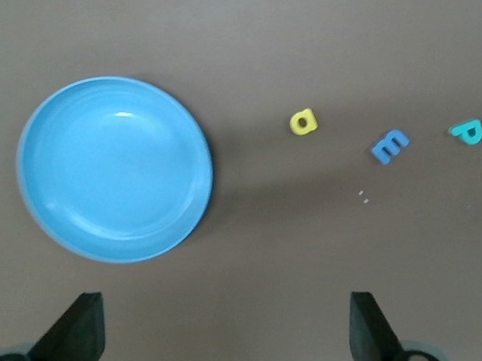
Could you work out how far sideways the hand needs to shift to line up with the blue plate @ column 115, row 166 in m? left by 0.138 meters
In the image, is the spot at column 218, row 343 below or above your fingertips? below
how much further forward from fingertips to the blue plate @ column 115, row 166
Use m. 0.283 meters
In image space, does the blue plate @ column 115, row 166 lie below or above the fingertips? above
